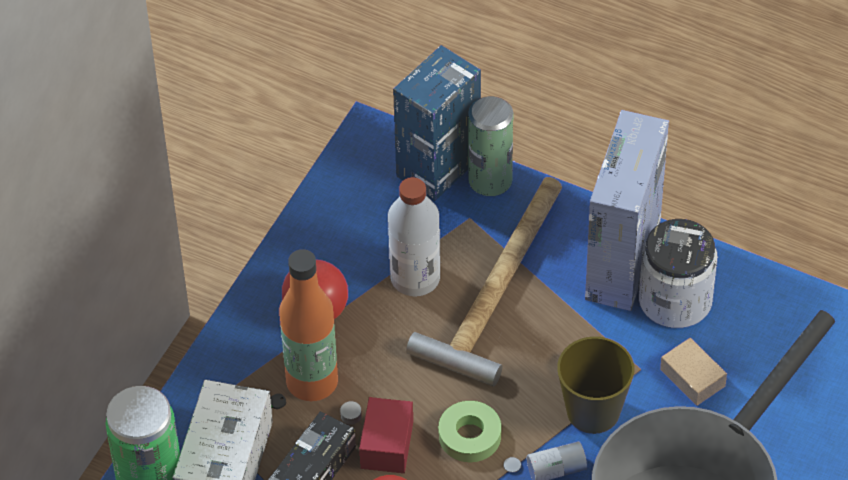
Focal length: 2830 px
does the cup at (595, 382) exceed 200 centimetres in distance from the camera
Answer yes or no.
Yes
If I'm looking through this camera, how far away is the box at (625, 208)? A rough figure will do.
317 centimetres
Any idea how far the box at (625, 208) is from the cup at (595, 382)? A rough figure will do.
21 centimetres
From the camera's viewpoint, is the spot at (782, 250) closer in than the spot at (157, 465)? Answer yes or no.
No
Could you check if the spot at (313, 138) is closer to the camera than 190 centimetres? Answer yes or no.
No
